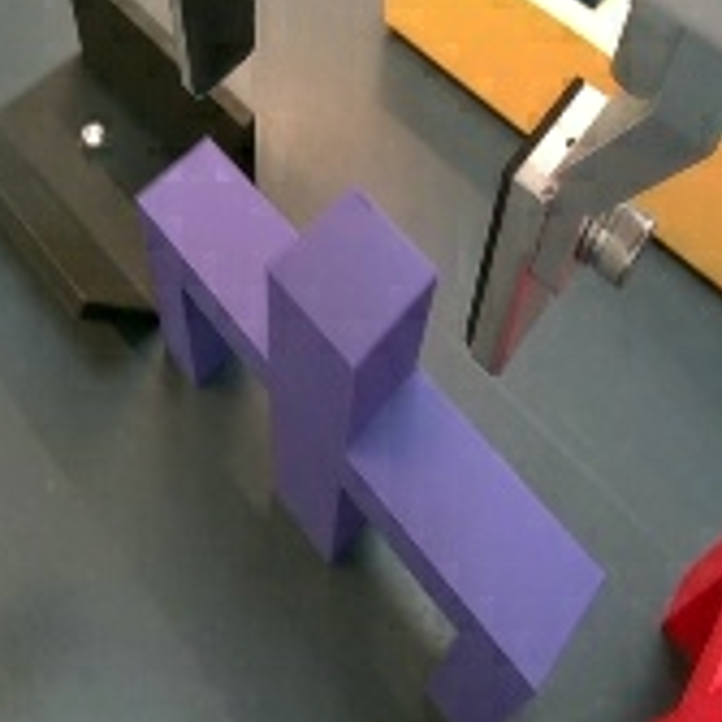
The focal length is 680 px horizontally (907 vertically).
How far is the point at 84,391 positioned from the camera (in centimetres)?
25.4

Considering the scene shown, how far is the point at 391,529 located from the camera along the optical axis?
0.181 metres

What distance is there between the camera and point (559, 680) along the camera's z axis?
231mm

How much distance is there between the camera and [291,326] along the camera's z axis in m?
0.167

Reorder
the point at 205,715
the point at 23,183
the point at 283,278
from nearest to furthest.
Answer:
the point at 283,278, the point at 205,715, the point at 23,183

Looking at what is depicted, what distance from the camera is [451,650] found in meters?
0.189

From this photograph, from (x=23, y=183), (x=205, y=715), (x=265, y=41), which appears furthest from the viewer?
(x=265, y=41)

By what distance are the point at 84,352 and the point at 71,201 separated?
57mm

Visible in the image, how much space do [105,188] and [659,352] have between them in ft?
0.794

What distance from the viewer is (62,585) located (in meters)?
0.224

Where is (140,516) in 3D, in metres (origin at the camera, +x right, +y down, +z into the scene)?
(-0.079, 0.042, 0.237)

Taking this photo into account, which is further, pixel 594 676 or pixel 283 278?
pixel 594 676

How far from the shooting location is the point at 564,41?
292mm

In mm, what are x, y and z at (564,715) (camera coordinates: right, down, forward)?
(65, 86, 226)

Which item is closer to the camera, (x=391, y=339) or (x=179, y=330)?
(x=391, y=339)

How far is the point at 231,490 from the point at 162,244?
73 mm

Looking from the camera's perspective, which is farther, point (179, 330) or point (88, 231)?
point (88, 231)

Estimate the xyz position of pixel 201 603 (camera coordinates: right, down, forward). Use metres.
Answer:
(-0.054, 0.061, 0.227)

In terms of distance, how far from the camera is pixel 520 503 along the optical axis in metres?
0.180

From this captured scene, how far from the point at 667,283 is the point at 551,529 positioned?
0.163 metres

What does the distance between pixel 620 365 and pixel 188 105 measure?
0.640 ft

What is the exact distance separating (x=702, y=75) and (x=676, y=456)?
0.205 metres

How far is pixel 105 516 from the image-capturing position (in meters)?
0.235
